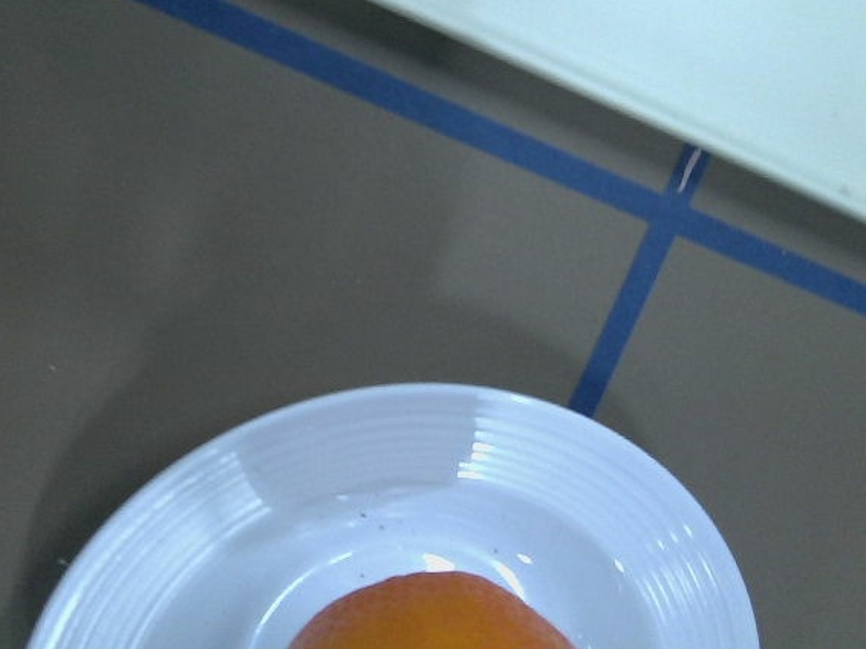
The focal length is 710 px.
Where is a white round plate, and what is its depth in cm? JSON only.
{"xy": [340, 492], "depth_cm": 19.3}
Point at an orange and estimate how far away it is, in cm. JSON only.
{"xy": [418, 622], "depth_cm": 13.3}
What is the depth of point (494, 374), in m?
0.226
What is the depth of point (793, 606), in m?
0.252
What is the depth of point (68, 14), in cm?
19.6
